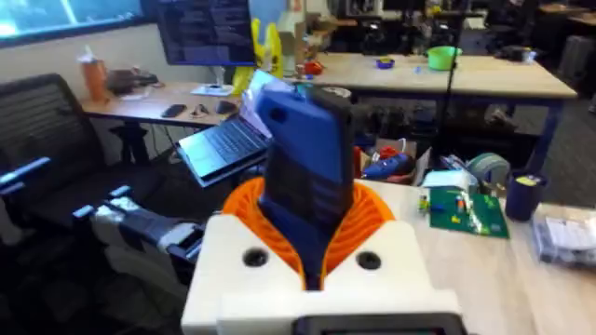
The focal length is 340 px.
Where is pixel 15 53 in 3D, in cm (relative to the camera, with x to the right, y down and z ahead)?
(-158.6, -60.6, 188.2)

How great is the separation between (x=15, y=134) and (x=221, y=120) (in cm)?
102.9

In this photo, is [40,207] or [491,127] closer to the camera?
[40,207]

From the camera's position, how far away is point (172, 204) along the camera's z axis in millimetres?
2401

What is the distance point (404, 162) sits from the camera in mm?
1076

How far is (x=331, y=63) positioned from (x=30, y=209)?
6.742 ft

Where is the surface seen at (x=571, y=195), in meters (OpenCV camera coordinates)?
(1.643, 0.203, 2.075)

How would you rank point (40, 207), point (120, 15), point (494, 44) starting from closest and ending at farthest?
point (40, 207) < point (120, 15) < point (494, 44)

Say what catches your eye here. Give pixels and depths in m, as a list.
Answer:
- laptop (223,144): 1.179 m

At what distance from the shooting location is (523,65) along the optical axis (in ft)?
7.446

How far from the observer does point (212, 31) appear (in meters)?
1.885

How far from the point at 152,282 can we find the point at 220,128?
811 millimetres

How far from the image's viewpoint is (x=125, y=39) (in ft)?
8.234

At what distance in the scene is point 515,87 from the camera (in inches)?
74.48

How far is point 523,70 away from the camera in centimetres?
218.0

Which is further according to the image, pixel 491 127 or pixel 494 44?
pixel 494 44

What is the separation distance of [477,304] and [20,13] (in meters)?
2.610

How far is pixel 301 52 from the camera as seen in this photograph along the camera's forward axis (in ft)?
7.836
